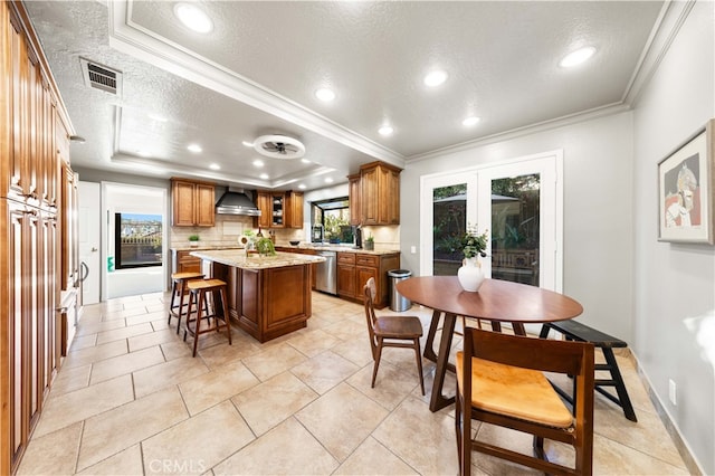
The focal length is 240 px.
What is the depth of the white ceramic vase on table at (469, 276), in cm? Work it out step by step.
Opposite edges: (473, 257), (473, 292)
Physical span ≈ 28.2 cm
Apparent span = 292 - 257 = 35 px
Depth = focal length * physical span / apparent span = 240 * 28.2 / 35 = 193.4 cm
